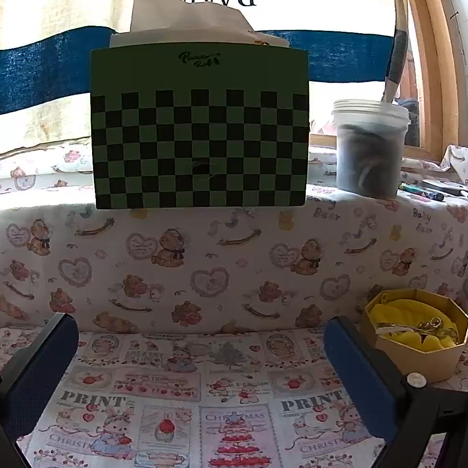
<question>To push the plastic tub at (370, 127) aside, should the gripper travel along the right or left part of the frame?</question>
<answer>right</answer>
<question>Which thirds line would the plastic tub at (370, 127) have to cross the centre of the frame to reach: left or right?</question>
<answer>left</answer>
